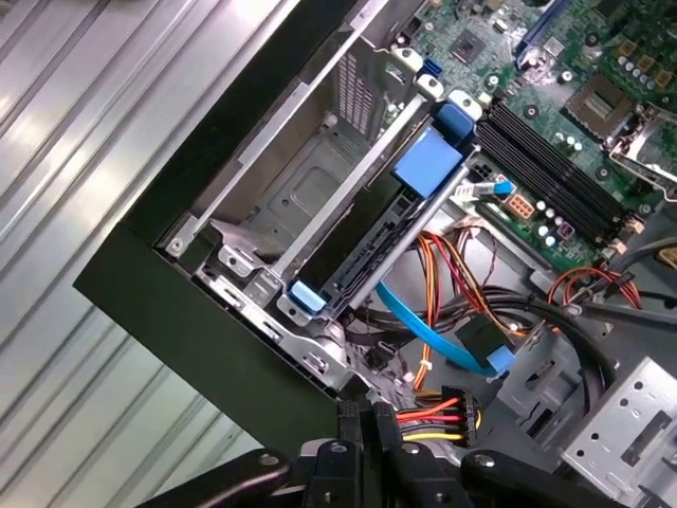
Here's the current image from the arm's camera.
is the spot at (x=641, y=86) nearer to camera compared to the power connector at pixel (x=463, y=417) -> no
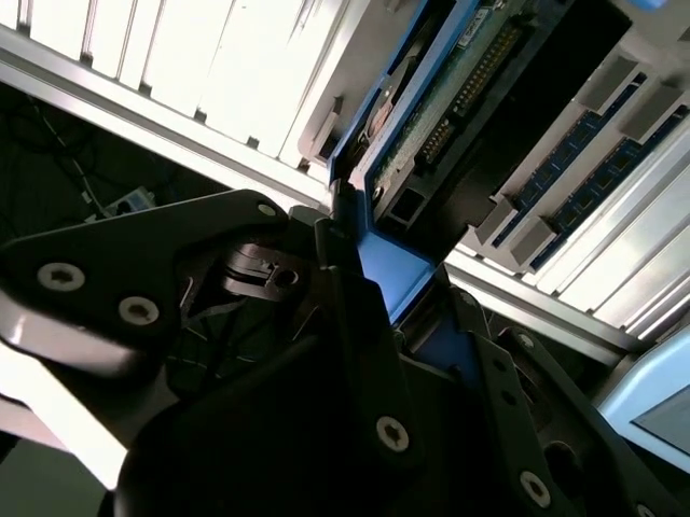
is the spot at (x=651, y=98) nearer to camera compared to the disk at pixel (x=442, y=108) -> no
